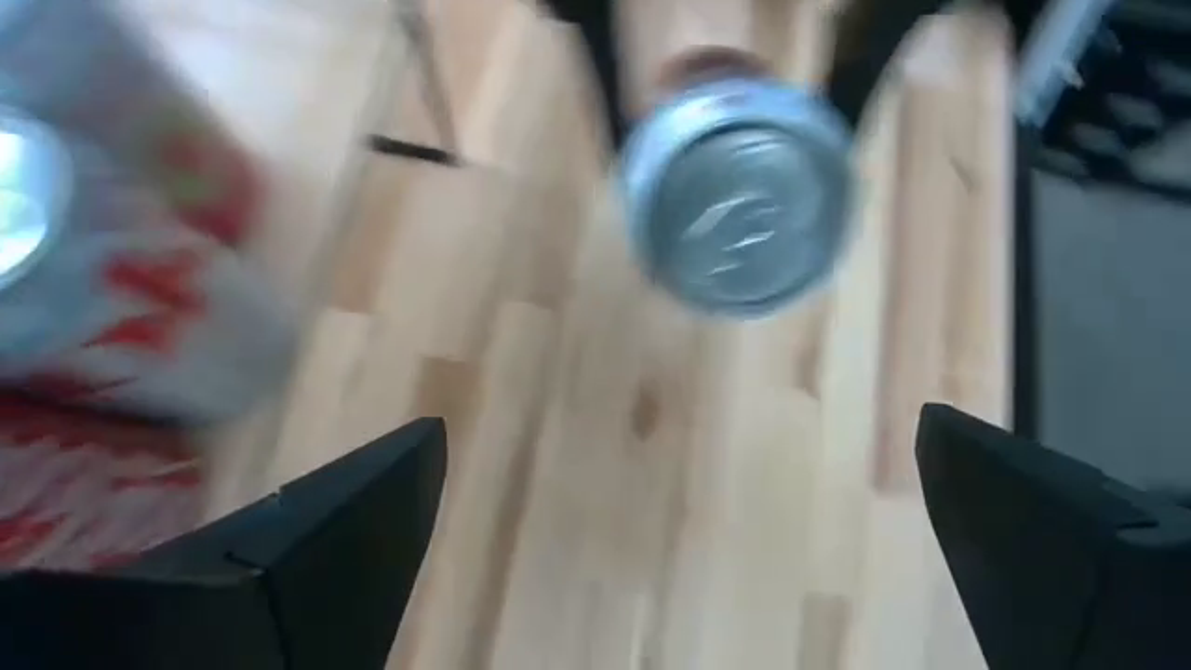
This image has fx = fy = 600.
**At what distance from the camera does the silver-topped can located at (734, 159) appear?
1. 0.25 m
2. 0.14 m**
2

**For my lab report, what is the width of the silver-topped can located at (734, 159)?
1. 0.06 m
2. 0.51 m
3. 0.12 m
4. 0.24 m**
1

